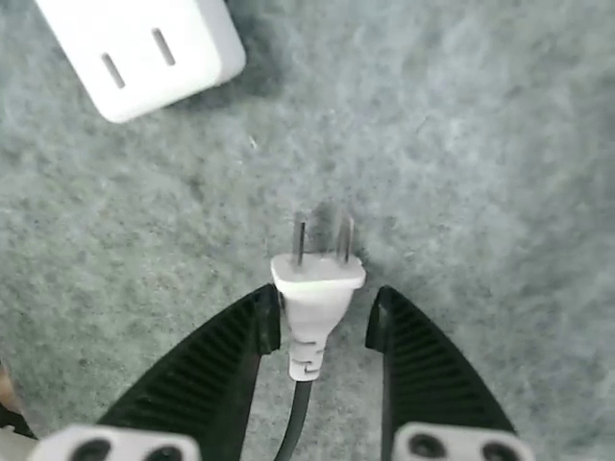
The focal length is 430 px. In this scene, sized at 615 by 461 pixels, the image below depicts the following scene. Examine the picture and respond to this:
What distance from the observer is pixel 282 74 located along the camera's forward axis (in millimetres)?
102

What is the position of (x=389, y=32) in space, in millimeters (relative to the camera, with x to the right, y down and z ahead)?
(16, -43, 94)

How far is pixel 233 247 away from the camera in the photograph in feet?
0.416

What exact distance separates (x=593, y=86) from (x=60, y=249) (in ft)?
0.493

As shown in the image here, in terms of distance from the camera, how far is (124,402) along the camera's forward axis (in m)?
0.084

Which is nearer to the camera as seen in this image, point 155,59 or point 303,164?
point 155,59

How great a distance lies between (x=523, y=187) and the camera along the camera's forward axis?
0.352ft

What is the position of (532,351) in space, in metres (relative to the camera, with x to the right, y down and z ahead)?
(0.065, 0.036, 0.132)

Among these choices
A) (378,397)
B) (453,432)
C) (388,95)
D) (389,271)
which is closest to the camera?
(453,432)

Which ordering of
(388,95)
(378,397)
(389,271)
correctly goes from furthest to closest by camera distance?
(378,397) > (389,271) > (388,95)

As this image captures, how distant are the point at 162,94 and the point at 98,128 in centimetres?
3.8

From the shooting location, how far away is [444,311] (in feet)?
0.423

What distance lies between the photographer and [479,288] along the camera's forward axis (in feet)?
0.405

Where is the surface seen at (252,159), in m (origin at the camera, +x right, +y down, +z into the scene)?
(-0.017, -0.019, 0.113)

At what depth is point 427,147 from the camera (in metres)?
0.106

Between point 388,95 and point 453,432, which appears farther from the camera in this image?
point 388,95

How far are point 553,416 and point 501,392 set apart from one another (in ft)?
0.067

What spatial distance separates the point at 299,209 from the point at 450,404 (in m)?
0.061

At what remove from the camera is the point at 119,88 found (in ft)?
0.284

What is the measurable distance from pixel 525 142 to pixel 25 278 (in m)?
0.154

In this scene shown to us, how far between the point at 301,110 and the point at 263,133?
0.037 ft

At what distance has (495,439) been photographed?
0.244ft

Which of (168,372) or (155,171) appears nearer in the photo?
(168,372)
